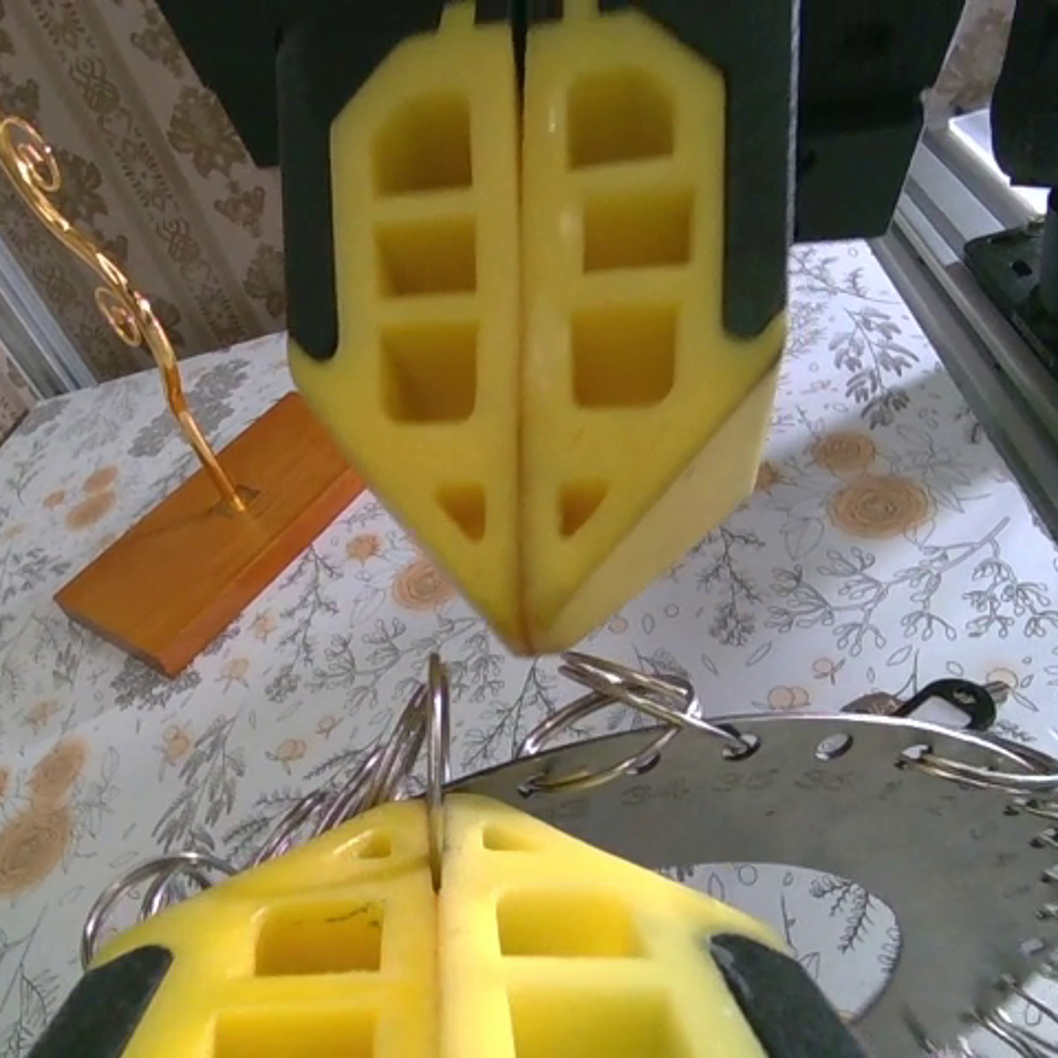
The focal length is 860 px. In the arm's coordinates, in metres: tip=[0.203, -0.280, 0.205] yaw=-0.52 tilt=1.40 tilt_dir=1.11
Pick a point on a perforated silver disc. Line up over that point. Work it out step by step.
Perforated silver disc: at (858, 871)
Going straight down, the gripper lands: below the picture
Offset right in the picture ≈ 0.048 m
Offset up in the picture ≈ 0.026 m
Picture right, in the arm's axes = (cos(yaw), sin(yaw)) = (cos(-0.52), sin(-0.52)) = (0.868, -0.497)
Picture up, in the arm's axes = (-sin(yaw), cos(yaw)) = (0.497, 0.868)
Move = offset right × picture right + offset up × picture up = 0.048 × (0.868, -0.497) + 0.026 × (0.497, 0.868) = (0.055, -0.001) m
Target = tip + move = (0.203, -0.280) + (0.055, -0.001) = (0.258, -0.281) m
Distance to move = √(0.055² + (-0.001)²) = 0.055 m
Already lined up (within 0.02 m)? 0.055 ≥ 0.02, so no
